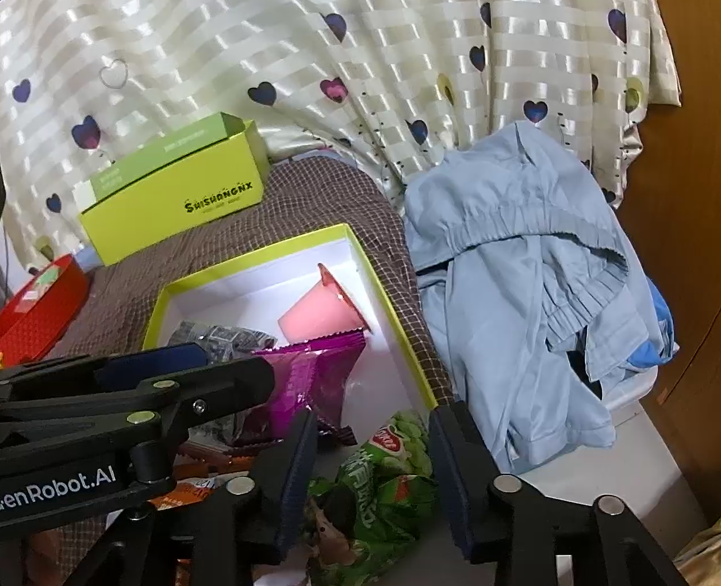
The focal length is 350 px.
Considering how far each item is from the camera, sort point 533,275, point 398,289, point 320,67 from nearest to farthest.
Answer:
1. point 398,289
2. point 533,275
3. point 320,67

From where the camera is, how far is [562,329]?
0.372 m

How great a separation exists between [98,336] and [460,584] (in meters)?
0.370

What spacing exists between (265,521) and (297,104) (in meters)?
0.582

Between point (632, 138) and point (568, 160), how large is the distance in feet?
0.881

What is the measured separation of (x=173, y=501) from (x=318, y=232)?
0.199m

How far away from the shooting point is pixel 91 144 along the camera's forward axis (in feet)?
1.495

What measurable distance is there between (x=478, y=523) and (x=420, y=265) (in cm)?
44.5

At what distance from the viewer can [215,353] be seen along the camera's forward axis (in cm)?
17.7

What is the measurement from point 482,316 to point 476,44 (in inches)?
16.83

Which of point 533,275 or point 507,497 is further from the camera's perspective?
point 533,275

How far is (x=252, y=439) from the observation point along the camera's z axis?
5.54 inches

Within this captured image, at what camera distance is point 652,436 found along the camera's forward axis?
25.05 inches

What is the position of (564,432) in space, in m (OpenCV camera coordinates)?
(0.268, 0.178, 0.381)

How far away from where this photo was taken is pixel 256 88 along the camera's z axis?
476 mm

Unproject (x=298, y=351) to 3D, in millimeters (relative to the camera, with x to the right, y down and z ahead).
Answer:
(-31, 28, 169)

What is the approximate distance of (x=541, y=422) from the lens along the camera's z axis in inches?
14.78

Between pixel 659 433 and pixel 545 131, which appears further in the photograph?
pixel 659 433

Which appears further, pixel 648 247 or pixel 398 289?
pixel 648 247

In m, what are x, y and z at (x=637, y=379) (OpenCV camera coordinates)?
(0.457, 0.132, 0.438)

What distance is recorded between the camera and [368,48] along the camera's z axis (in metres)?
0.457

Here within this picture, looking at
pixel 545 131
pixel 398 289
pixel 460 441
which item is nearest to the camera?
pixel 460 441

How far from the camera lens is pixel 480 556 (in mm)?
57
